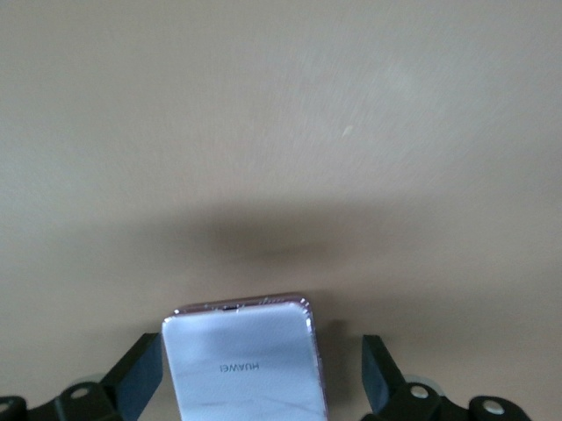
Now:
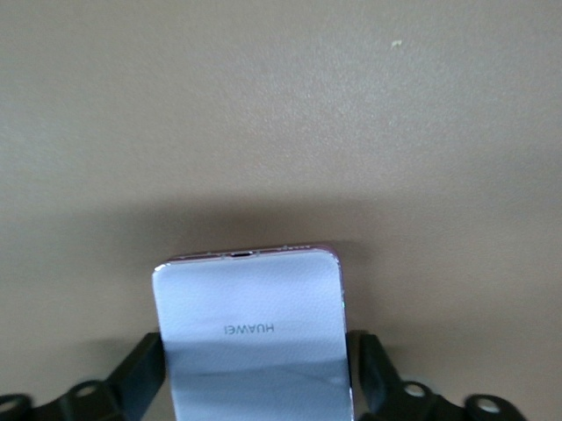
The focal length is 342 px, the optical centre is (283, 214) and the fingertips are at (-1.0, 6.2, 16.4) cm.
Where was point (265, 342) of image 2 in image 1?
[252, 377]
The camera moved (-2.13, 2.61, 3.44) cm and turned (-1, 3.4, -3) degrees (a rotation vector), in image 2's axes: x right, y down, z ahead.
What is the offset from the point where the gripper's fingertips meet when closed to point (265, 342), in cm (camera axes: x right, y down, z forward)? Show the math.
Match in image 1: (252, 377)
Lens distortion: small
With the camera's turn undone = (252, 377) rotated by (1, -3.4, 3) degrees = (223, 369)
Parallax in x = 223 − 265 = -42 px
Pixels from centre = 223 − 283 = -60 px
Depth = (focal length × move right − pixels from centre × move ahead) ÷ parallax = (342 × (-2.13) − (-60) × 3.44) ÷ (-42) = (-728.46 − (-206.4)) ÷ (-42) = -522.06 ÷ (-42) = 12.4 cm
Right of the camera = (x − centre x) × depth ÷ focal length = (265 − 283) × 12.4 ÷ 342 = -0.7 cm
Down from the camera = (y − centre y) × depth ÷ focal length = (342 − 214) × 12.4 ÷ 342 = 4.6 cm
Offset = (right, down, depth) − fingertips = (-0.7, 4.6, 12.4) − (-1.0, 6.2, 16.4) = (0.3, -1.6, -4.0) cm
Is that point where the fingertips would close? no
